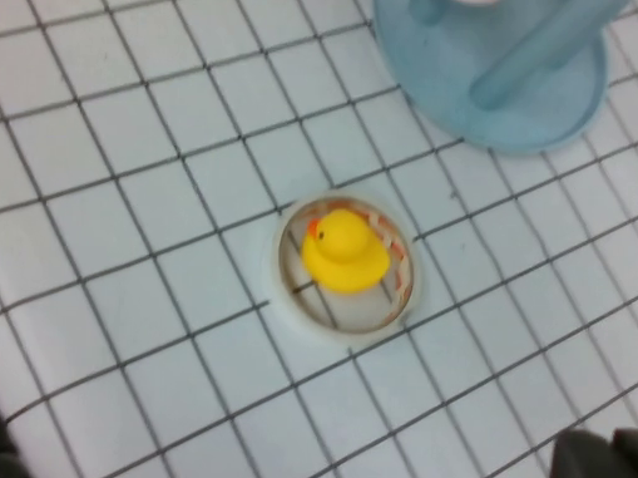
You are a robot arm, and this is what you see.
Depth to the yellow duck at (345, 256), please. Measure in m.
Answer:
Estimated at 0.409 m.
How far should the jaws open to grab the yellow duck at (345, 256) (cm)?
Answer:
4.3 cm, roughly.
